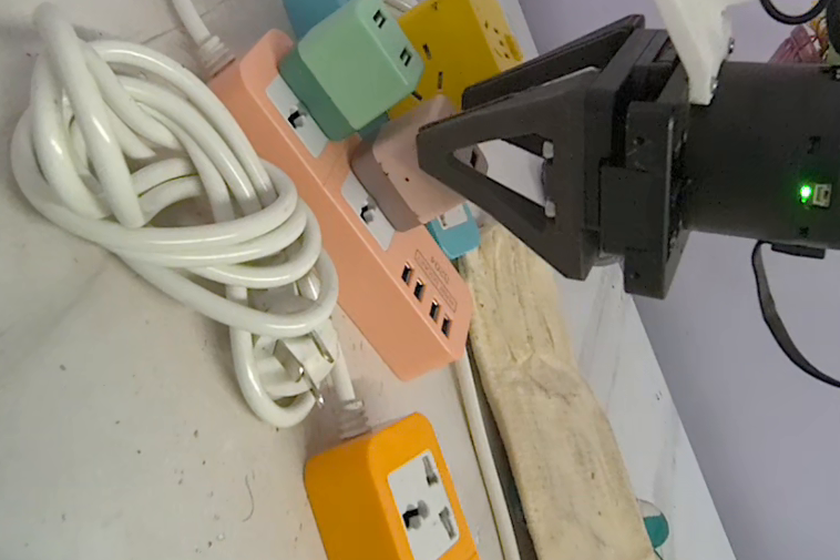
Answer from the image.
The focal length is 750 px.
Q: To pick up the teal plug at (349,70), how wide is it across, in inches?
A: It's about 2.0 inches across.
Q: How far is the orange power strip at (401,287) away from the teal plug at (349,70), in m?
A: Just about 0.091 meters.
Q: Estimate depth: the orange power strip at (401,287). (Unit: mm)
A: It's roughly 328 millimeters from the lens.
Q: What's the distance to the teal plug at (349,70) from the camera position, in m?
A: Looks like 0.302 meters.
